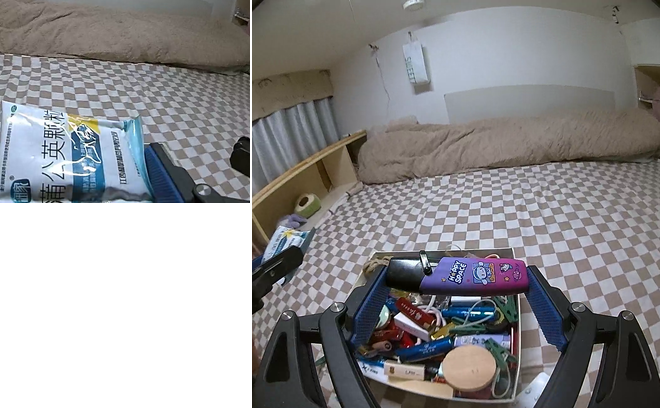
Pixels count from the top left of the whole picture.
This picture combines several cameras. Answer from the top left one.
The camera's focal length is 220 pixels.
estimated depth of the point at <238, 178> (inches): 21.2
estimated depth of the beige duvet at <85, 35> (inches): 37.7
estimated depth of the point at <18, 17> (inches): 32.9
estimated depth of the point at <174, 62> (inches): 43.0
